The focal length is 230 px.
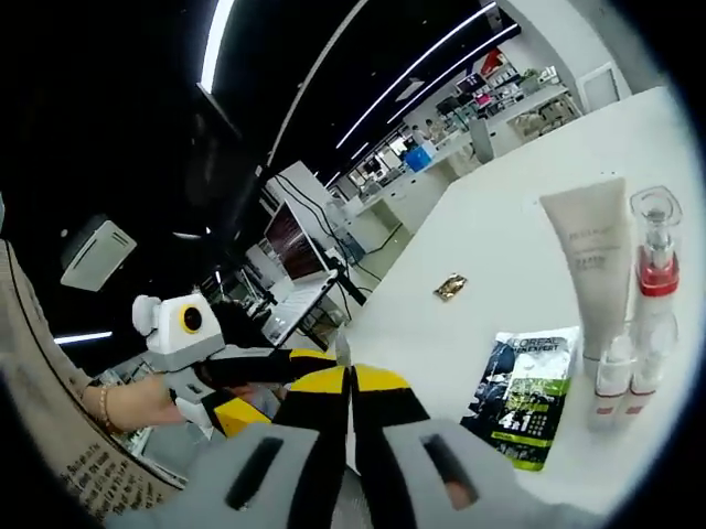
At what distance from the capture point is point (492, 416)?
169 mm

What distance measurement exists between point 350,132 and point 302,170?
146.3 cm

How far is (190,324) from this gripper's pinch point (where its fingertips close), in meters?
0.160

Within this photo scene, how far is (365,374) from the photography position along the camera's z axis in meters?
0.095

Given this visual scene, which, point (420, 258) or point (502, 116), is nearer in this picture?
point (420, 258)

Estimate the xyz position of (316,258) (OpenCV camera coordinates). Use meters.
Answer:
(-0.093, -0.016, 0.631)

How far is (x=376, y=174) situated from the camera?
5158mm

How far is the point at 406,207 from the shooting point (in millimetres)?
2955

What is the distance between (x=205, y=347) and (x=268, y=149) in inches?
166.29

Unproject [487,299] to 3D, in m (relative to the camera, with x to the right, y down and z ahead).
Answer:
(0.220, 0.057, 0.325)

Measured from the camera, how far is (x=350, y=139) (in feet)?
16.582

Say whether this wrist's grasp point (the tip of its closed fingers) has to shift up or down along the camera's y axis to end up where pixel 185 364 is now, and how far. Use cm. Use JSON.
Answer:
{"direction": "down", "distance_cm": 3.3}

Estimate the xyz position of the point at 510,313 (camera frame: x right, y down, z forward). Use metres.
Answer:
(0.224, 0.069, 0.264)

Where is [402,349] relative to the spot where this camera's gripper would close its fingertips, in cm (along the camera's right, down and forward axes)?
(8.1, 9.8, 26.0)

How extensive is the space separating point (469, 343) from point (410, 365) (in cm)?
10.2

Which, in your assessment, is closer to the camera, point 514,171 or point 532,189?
point 532,189

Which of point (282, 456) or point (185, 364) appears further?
point (185, 364)

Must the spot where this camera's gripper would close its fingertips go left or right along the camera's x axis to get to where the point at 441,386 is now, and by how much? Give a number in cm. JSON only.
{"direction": "right", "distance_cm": 11.0}

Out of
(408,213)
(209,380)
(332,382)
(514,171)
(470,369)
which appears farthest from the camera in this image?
(408,213)

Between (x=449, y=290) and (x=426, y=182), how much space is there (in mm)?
2421

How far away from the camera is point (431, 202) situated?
8.631 ft

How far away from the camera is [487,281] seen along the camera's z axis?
35.5cm

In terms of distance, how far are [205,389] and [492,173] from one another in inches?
39.32

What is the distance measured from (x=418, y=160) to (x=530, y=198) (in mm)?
2436

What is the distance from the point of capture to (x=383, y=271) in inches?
118.66

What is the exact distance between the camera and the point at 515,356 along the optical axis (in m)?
0.205

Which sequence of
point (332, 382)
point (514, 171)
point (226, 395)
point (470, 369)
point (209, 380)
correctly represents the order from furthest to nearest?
1. point (514, 171)
2. point (470, 369)
3. point (209, 380)
4. point (226, 395)
5. point (332, 382)
